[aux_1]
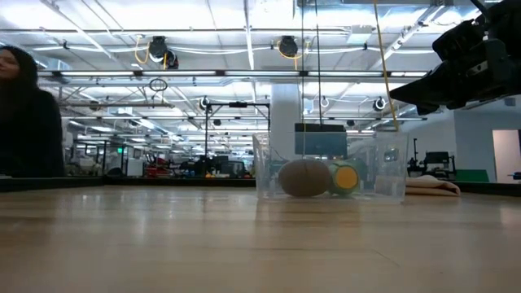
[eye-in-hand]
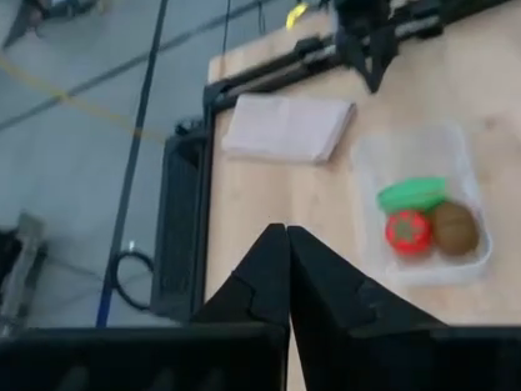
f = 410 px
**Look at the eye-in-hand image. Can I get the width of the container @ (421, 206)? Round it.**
16 cm

